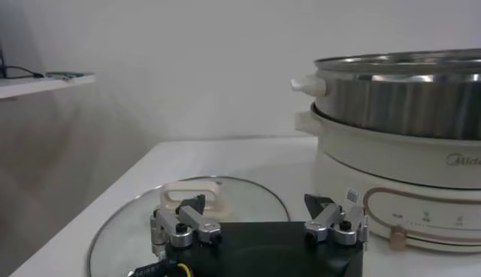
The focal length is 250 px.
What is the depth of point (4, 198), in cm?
87.3
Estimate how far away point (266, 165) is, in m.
0.550
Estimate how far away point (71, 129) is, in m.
0.762
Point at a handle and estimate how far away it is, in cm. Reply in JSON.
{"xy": [310, 83], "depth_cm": 34.4}
